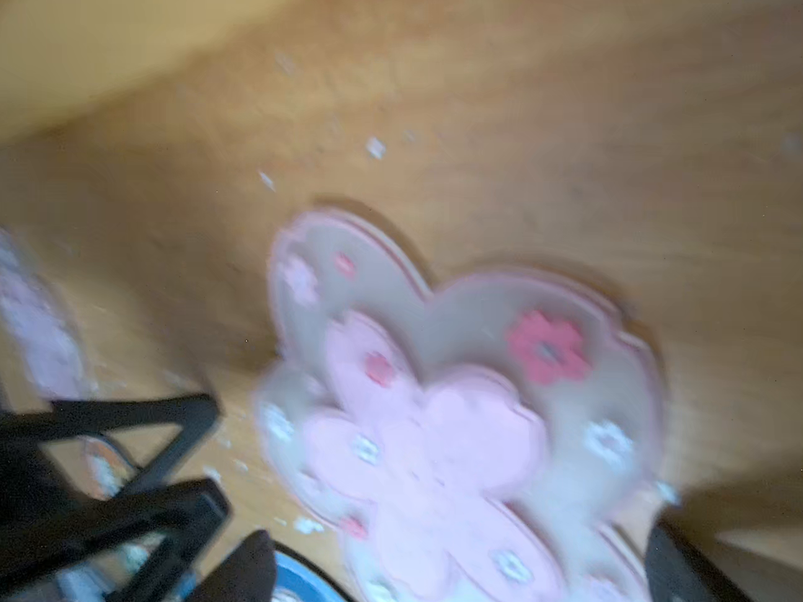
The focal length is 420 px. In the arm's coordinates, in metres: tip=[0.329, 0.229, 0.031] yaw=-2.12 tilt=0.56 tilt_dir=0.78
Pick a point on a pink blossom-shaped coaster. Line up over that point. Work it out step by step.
Pink blossom-shaped coaster: pixel (474, 433)
Spot straight below the gripper: (495, 484)
Gap right in the image ≈ -0.007 m
Gap up in the image ≈ 0.013 m
Image right, in the arm's axes = (cos(yaw), sin(yaw)) = (cos(-2.12), sin(-2.12)) = (-0.522, -0.853)
Image up, in the arm's axes = (-sin(yaw), cos(yaw)) = (0.853, -0.522)
Move = gap right · image right + gap up · image up = -0.007 · (-0.522, -0.853) + 0.013 · (0.853, -0.522) = (0.015, -0.001) m
New position = tip + move = (0.329, 0.229) + (0.015, -0.001) = (0.344, 0.228) m
Distance to move = √(0.015² + (-0.001)²) = 0.015 m
Lined up to begin with (within 0.02 m)? 0.015 < 0.02, so yes
